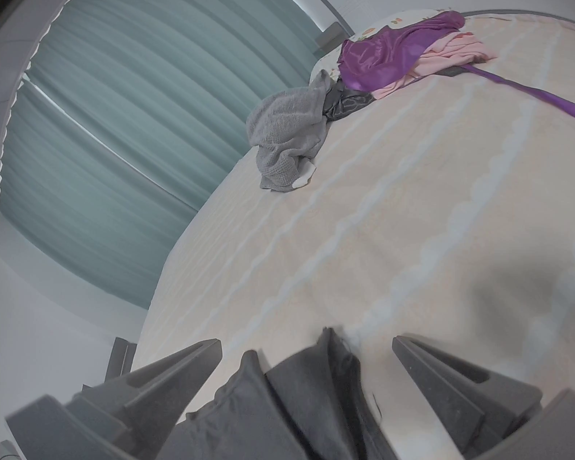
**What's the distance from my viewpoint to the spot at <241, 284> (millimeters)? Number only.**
240

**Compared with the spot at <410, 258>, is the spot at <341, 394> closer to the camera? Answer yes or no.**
Yes.

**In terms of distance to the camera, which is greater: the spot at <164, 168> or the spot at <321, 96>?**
spot at <164, 168>

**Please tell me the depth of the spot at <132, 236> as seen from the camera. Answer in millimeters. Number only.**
1592

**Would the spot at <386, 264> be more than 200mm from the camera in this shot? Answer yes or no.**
No.

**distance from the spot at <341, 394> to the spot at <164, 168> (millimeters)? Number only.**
1734

